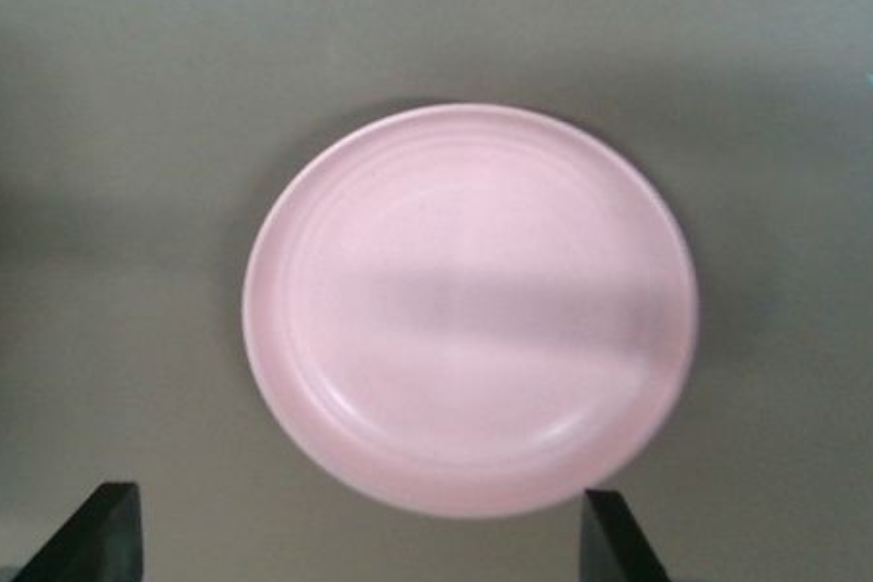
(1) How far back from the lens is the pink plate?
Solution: 35.0 centimetres
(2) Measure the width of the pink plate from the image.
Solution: 20.6 centimetres
